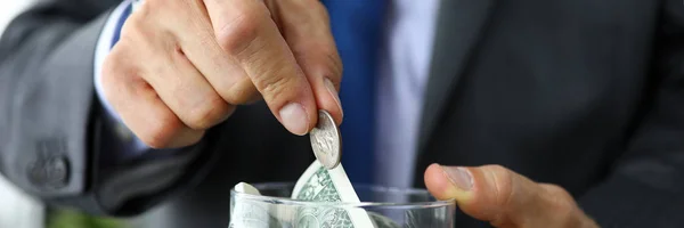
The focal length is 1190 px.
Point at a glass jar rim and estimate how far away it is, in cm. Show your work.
Pixel: (342, 203)
Edge pixels: (230, 192), (454, 201)
Apparent size = √((454 - 230)² + (201 - 192)²) = 224 px
True size ≈ 8.6 cm
Distance from the camera = focal length · true size / apparent size = 1190 · 8.6 / 224 = 45.7 cm
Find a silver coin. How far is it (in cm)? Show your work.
Pixel: (326, 140)
Edge pixels: (322, 110), (331, 169)
Apparent size = √((331 - 322)² + (169 - 110)²) = 60 px
True size ≈ 2.5 cm
Distance from the camera = focal length · true size / apparent size = 1190 · 2.5 / 60 = 49.6 cm
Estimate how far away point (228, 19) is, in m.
0.469
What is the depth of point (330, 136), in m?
0.485
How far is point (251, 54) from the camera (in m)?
0.478
